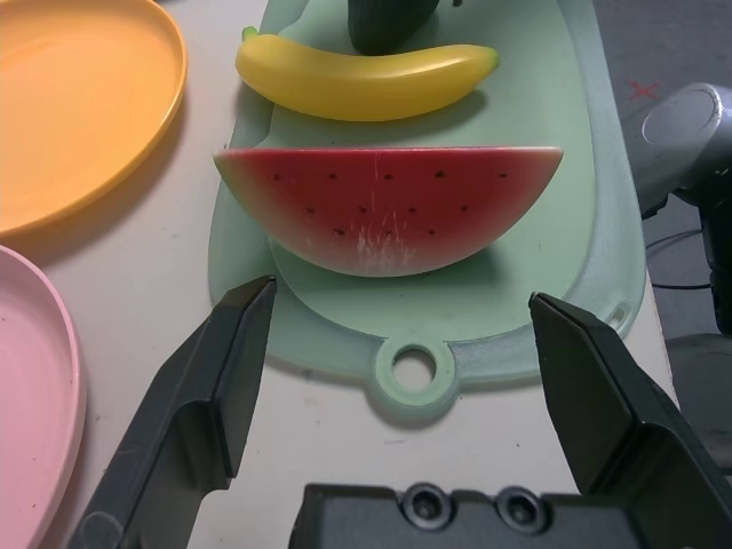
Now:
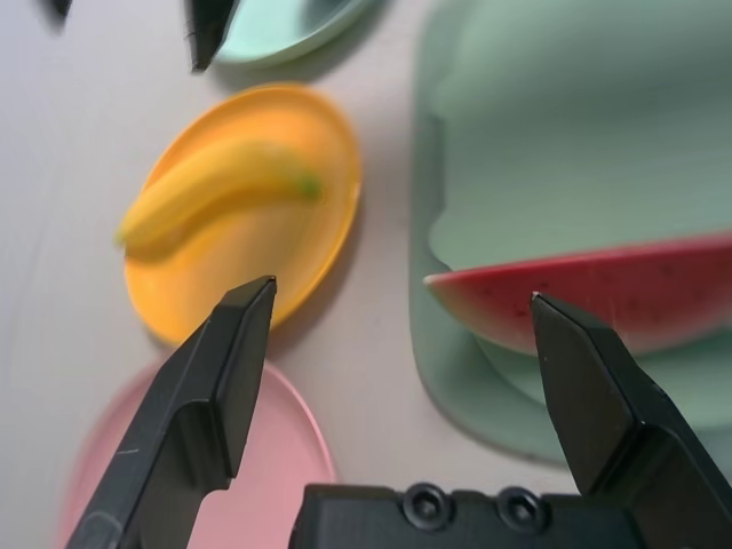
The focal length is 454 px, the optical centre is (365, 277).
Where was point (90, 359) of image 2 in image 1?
out of view
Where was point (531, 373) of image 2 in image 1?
[322, 292]
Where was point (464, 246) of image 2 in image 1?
hidden
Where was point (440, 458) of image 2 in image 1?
hidden
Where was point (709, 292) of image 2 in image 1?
[473, 207]
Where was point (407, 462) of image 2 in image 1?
hidden
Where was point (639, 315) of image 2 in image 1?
[417, 226]
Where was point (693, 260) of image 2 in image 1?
[460, 167]
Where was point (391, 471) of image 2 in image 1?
hidden
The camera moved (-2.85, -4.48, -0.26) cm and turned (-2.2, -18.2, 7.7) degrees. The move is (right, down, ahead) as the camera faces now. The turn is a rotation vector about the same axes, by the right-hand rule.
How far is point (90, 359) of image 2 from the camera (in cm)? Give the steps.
In image 1: out of view, so can't triangulate
Depth: about 34.9 cm
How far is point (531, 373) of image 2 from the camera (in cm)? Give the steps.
In image 1: (322, 292)
Lens distortion: small
Without the rotation = (322, 292) rotated by (2.2, 18.2, -7.7) degrees = (469, 270)
Parallax in y = 270 - 373 = -103 px
Pixels from centre = 270 - 277 = -7 px
Depth = (focal length * move down - pixels from centre * move ahead) / parallax = (454 * (-4.48) - (-7) * (-0.26)) / (-103) = (-2033.92 - 1.82) / (-103) = -2035.74 / (-103) = 19.8 cm
